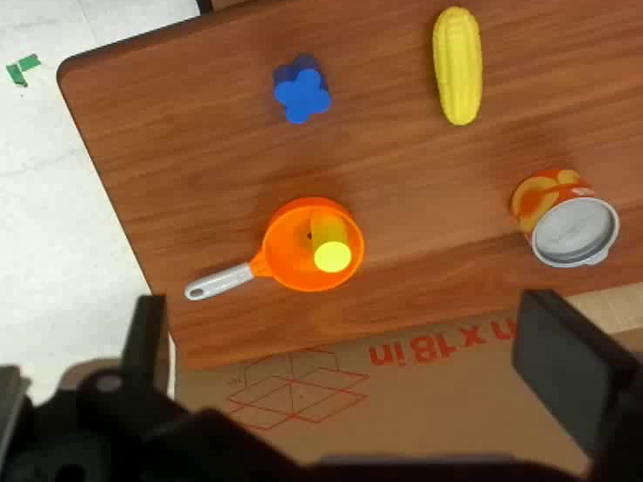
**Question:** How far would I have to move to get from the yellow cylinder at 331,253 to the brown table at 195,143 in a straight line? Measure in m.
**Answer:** 0.149 meters.

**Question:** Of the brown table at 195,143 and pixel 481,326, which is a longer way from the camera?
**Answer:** Pixel 481,326.

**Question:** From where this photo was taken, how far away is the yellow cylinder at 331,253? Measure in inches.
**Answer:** 21.5 inches.

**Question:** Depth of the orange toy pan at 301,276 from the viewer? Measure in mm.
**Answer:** 603 millimeters.

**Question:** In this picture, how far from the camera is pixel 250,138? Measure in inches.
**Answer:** 21.4 inches.

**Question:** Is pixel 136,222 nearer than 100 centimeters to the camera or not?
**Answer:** Yes.

